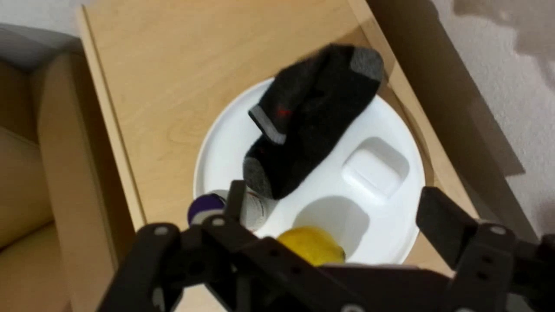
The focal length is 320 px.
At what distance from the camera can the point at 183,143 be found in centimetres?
43.4

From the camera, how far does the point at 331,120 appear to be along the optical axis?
35.5cm

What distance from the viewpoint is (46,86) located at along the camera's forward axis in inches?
22.30

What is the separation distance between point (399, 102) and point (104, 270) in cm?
48.2

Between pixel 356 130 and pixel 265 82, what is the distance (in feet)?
0.417

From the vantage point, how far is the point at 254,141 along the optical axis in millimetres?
403

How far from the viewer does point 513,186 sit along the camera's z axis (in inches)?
18.02

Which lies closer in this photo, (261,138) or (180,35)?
(261,138)

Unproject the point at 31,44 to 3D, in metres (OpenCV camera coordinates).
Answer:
(-0.428, -0.197, 0.555)

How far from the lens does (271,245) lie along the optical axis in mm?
94

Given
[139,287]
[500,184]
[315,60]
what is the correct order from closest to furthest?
[139,287] < [315,60] < [500,184]

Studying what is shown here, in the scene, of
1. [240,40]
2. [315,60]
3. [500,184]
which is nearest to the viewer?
[315,60]

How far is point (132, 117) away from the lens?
1.510 ft

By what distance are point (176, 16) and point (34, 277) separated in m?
0.656

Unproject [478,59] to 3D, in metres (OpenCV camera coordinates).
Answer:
(0.266, -0.130, 0.421)

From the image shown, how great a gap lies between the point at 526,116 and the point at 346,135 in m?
0.233

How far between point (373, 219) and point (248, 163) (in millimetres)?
153

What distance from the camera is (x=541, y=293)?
113mm

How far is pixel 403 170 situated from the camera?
0.343 metres

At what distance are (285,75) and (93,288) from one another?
433 mm

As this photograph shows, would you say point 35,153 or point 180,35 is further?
point 35,153

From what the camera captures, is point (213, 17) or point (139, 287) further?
point (213, 17)

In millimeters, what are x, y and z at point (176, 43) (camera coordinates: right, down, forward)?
(-144, -162, 453)
